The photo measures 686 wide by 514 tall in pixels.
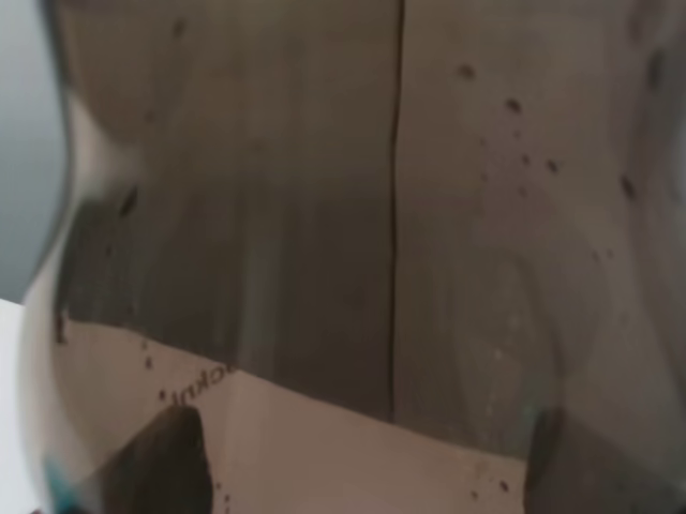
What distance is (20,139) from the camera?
42.1 centimetres

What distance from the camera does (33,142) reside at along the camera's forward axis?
41.9 centimetres

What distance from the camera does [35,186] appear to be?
0.416 meters

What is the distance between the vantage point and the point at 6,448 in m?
0.286
